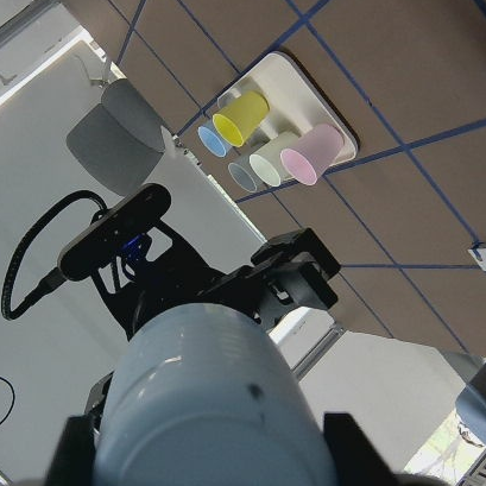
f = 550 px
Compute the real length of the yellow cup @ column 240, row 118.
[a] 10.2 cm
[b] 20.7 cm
a
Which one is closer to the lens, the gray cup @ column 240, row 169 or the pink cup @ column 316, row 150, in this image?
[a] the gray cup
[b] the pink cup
b
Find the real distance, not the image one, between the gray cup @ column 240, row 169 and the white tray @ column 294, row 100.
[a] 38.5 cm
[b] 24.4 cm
b
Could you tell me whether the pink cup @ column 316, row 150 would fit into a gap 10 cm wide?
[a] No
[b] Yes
b
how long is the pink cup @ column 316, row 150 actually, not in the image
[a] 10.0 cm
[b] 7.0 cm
a
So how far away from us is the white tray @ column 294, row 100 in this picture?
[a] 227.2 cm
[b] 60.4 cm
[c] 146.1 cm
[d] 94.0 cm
d
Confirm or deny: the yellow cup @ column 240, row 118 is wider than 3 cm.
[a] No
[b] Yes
b
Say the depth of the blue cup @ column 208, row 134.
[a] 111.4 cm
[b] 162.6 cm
a
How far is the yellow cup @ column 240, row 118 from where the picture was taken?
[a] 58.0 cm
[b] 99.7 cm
b
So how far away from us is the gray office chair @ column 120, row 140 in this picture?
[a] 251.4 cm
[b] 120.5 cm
a
